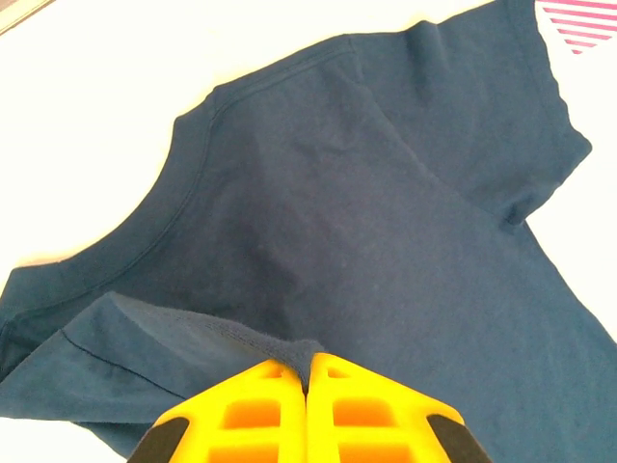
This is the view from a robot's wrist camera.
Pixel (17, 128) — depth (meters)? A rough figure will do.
0.23 m.
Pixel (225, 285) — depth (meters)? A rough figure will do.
0.26 m.
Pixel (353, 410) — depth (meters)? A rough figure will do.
0.07 m.
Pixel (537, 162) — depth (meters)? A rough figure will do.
0.34 m.
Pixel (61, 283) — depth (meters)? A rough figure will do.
0.23 m.
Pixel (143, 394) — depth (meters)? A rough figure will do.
0.22 m.
